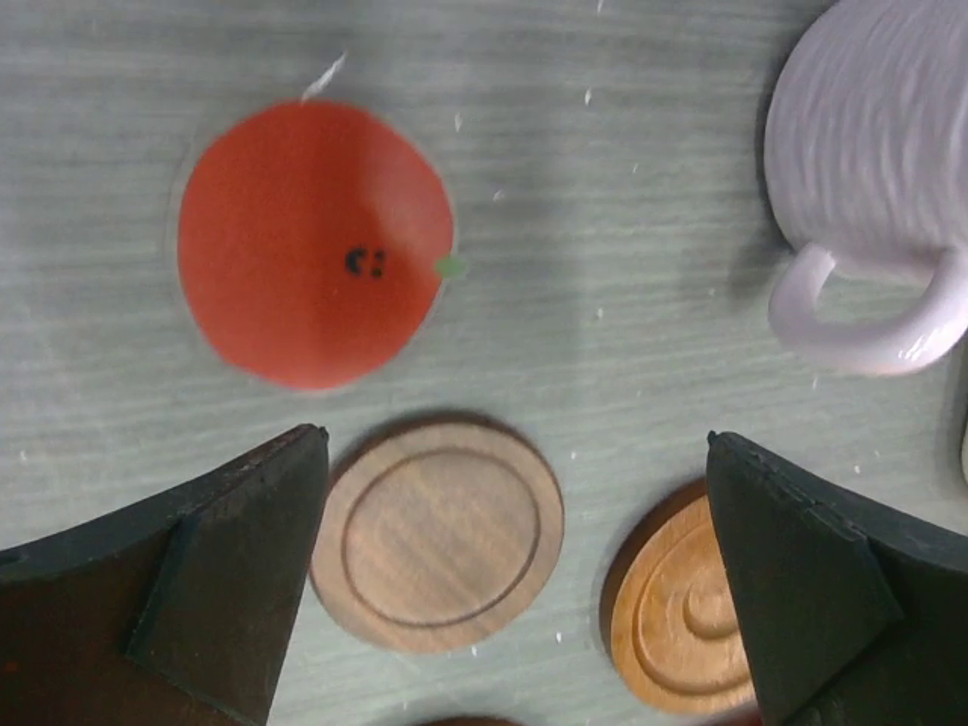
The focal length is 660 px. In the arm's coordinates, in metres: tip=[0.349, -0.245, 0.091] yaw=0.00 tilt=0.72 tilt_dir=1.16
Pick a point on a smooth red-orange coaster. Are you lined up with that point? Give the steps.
Smooth red-orange coaster: pixel (315, 215)
Spot straight below the gripper: (444, 374)
Offset right in the picture ≈ -0.037 m
Offset up in the picture ≈ 0.052 m
Picture right, in the arm's axes = (cos(yaw), sin(yaw)) = (cos(0.00), sin(0.00)) = (1.000, 0.000)
Picture up, in the arm's axes = (-sin(yaw), cos(yaw)) = (0.000, 1.000)
Move = offset right × picture right + offset up × picture up = -0.037 × (1.000, 0.000) + 0.052 × (0.000, 1.000) = (-0.037, 0.052) m
Goal = tip + move = (0.349, -0.245) + (-0.037, 0.052) = (0.312, -0.193) m
Length of the move = √((-0.037)² + 0.052²) = 0.064 m
Lined up (within 0.02 m)? 0.064 ≥ 0.02, so no
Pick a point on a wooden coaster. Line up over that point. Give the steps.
Wooden coaster: pixel (439, 540)
Spot straight below the gripper: (444, 374)
Offset right in the picture ≈ -0.003 m
Offset up in the picture ≈ -0.061 m
Picture right, in the arm's axes = (cos(yaw), sin(yaw)) = (cos(0.00), sin(0.00)) = (1.000, 0.000)
Picture up, in the arm's axes = (-sin(yaw), cos(yaw)) = (0.000, 1.000)
Move = offset right × picture right + offset up × picture up = -0.003 × (1.000, 0.000) + (-0.061) × (0.000, 1.000) = (-0.003, -0.061) m
Goal = tip + move = (0.349, -0.245) + (-0.003, -0.061) = (0.346, -0.306) m
Length of the move = √((-0.003)² + (-0.061)²) = 0.061 m
Lined up before moving (within 0.02 m)? 0.061 ≥ 0.02, so no
